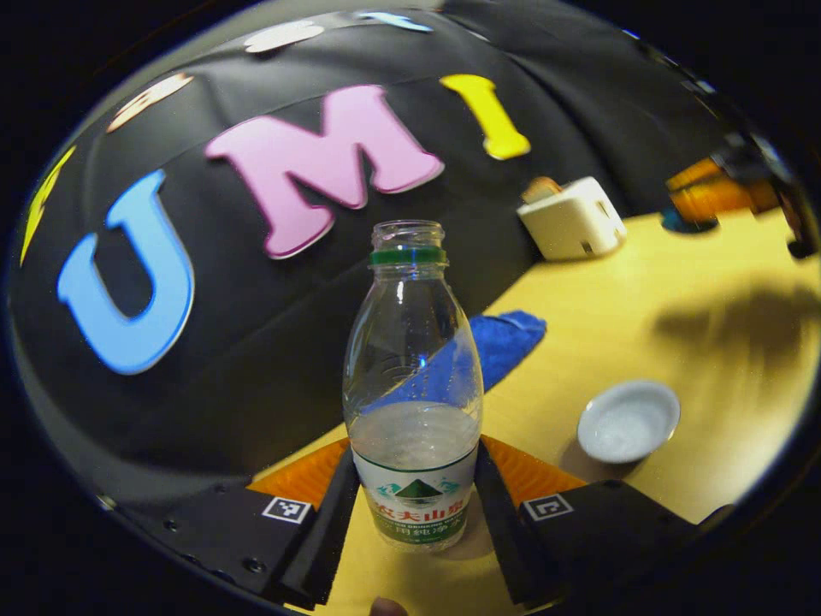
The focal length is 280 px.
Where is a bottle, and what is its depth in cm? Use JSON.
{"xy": [413, 382], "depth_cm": 8.8}
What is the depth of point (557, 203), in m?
0.429
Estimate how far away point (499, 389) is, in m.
0.307
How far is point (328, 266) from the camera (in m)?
0.381
